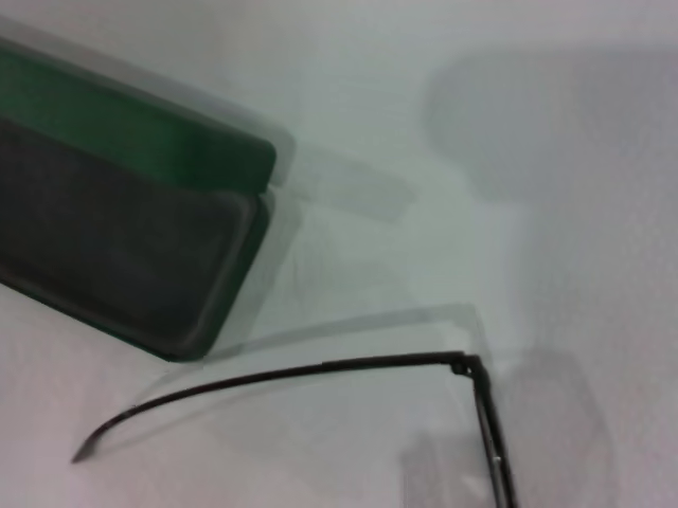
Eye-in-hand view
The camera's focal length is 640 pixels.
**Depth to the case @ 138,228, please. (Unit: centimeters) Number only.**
22.1

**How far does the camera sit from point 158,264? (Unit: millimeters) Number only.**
219

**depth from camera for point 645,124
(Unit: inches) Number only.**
7.8

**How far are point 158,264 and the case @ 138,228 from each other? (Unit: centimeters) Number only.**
1.5

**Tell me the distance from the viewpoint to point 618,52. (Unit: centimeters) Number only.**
20.0

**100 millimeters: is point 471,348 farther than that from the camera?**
Yes

